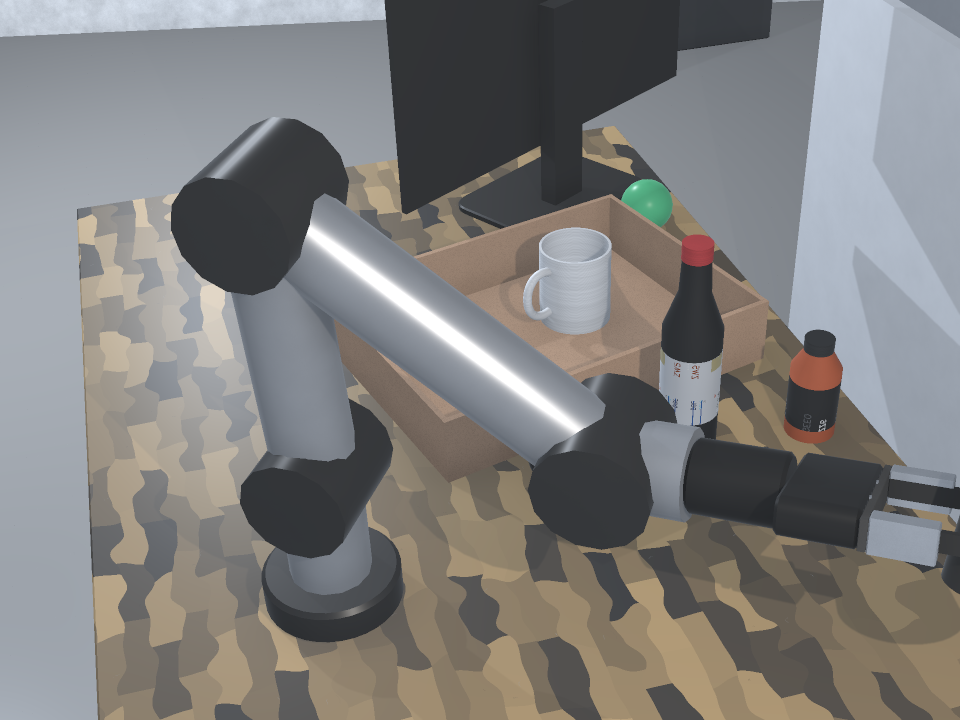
**Question:** Judging from the image, how far is the monitor at x=517, y=95 from the ball at x=649, y=200?
1. 0.4 ft 2. 1.3 ft 3. 0.7 ft 4. 2.4 ft
**Answer:** 3. 0.7 ft

**Question:** What's the camera depth reading for the ball at x=649, y=200?
1. 5.5 ft 2. 3.7 ft
**Answer:** 1. 5.5 ft

**Question:** What is the distance between the camera and the bottle at x=813, y=389?
1. 8.9 ft 2. 4.3 ft
**Answer:** 2. 4.3 ft

**Question:** Need depth of the monitor at x=517, y=95 from the camera.
1. 10.6 ft 2. 5.5 ft
**Answer:** 2. 5.5 ft

**Question:** quick q: the spot at pixel x=726, y=9 farther from cam than the spot at pixel x=543, y=345?
1. No 2. Yes
**Answer:** 2. Yes

**Question:** Is the mug at x=572, y=284 less than 7.9 ft away from where the picture was taken?
1. Yes 2. No
**Answer:** 1. Yes

